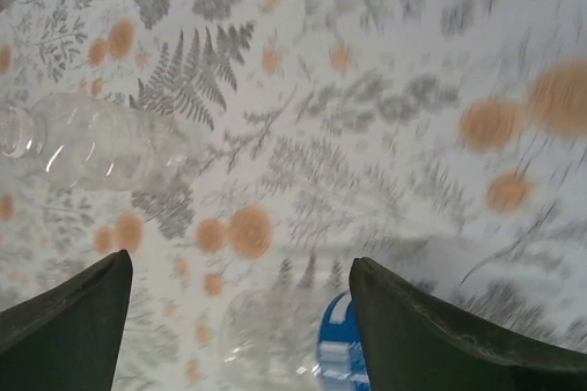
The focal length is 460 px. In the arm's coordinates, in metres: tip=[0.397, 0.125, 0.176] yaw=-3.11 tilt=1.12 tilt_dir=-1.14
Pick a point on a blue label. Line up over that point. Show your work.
Blue label: pixel (344, 380)
Going straight down, the gripper lands at: (406, 260)
Offset right in the image: about -0.014 m
Offset up in the image: about -0.061 m
Image right, in the arm's axes = (cos(yaw), sin(yaw)) = (cos(-3.11), sin(-3.11)) = (-1.000, -0.032)
Image up, in the arm's axes = (-sin(yaw), cos(yaw)) = (0.032, -1.000)
Move = offset right * image right + offset up * image up = -0.014 * (-1.000, -0.032) + (-0.061) * (0.032, -1.000) = (0.012, 0.061) m
Goal = tip + move = (0.397, 0.125) + (0.012, 0.061) = (0.409, 0.186) m
Distance to move = sqrt(0.012^2 + 0.061^2) = 0.062 m
Lined up before moving (within 0.02 m)? 0.062 >= 0.02, so no
